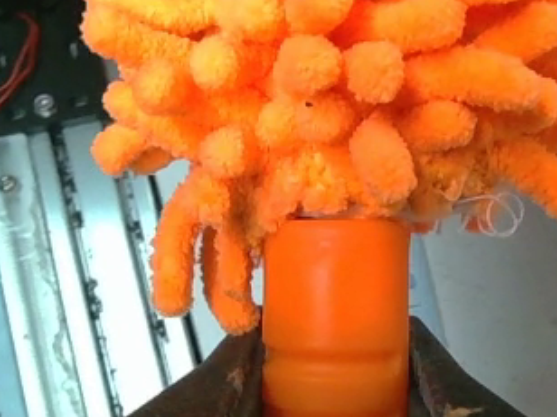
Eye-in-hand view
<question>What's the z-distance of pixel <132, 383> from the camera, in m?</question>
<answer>0.39 m.</answer>
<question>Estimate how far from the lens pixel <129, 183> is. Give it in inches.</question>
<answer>17 in.</answer>
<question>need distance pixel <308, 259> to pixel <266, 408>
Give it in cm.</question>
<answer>2 cm.</answer>
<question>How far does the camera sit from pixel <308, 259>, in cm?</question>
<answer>11 cm.</answer>
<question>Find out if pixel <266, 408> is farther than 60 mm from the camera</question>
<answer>Yes.</answer>
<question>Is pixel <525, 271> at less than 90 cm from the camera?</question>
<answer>Yes.</answer>
